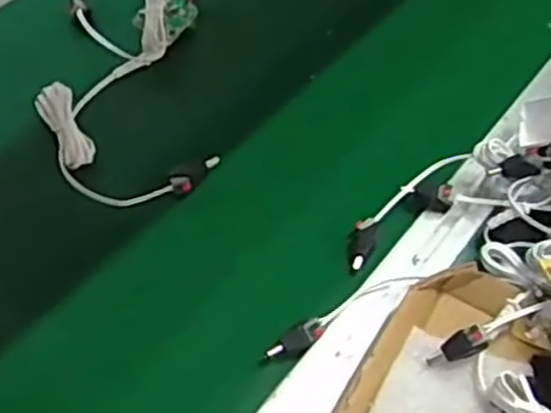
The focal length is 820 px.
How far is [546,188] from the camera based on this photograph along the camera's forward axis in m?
0.587

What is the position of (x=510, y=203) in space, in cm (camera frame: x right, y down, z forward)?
(16.8, -0.2, 57.3)

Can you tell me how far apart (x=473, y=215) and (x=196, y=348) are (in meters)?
0.232

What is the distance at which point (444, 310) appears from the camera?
0.544m

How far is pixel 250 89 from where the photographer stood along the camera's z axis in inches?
31.58

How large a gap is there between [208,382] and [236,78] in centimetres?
38.2

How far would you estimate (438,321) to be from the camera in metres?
0.539

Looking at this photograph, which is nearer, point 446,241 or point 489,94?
point 446,241

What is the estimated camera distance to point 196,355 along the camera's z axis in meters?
0.508

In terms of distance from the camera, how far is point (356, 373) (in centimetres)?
49.7

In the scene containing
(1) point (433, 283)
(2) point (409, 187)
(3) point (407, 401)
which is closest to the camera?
(3) point (407, 401)

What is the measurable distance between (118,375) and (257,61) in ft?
1.333

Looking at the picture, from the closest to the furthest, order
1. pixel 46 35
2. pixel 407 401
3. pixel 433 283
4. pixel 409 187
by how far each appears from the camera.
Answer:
pixel 407 401 → pixel 433 283 → pixel 409 187 → pixel 46 35

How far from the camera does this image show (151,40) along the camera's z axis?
2.167 feet

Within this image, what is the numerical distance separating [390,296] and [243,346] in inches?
4.28

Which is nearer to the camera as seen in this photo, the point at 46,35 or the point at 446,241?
the point at 446,241

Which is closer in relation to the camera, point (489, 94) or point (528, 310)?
point (528, 310)

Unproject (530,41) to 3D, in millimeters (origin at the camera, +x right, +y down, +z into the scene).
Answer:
(240, -154, 758)

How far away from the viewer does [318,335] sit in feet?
1.688

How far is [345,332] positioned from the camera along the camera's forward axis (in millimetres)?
535

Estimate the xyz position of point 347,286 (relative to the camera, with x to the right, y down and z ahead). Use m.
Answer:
(0.050, 0.054, 0.554)

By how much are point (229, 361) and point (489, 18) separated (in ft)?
1.608

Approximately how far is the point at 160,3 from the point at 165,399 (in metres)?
0.334
